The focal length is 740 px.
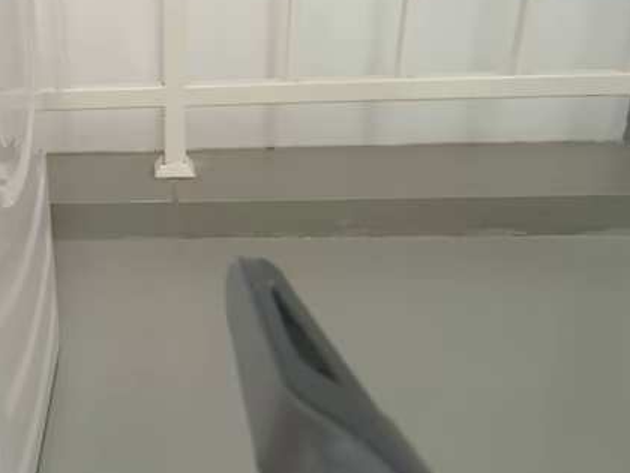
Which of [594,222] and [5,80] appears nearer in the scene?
[5,80]

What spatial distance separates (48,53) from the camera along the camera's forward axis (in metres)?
1.41

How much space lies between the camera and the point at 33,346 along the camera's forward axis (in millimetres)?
780

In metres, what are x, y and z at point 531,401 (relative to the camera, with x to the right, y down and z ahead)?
(0.253, 0.205, 1.053)

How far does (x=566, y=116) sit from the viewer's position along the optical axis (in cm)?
171.9

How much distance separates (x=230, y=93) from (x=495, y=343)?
643 mm

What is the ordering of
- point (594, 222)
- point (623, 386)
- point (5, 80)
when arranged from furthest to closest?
point (594, 222)
point (623, 386)
point (5, 80)

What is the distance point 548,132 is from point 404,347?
76.9 cm

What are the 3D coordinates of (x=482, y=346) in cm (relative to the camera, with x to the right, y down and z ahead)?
(21.8, 15.2, 116.0)

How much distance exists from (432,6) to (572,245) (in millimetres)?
495

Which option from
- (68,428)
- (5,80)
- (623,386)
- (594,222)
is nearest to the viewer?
(5,80)

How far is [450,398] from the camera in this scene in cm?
104.4

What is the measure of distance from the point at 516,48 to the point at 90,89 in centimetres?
78.8

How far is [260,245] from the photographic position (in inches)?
54.85

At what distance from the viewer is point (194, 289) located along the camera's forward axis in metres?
1.23

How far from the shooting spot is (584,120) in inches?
68.12

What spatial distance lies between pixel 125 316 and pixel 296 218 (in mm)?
418

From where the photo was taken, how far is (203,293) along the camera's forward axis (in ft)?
3.98

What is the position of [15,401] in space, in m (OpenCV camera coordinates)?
(-0.275, 0.160, 0.660)

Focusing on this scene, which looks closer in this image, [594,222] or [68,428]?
[68,428]

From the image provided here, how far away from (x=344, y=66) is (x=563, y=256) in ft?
1.68

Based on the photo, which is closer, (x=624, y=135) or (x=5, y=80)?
(x=5, y=80)

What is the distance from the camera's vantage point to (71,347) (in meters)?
1.03
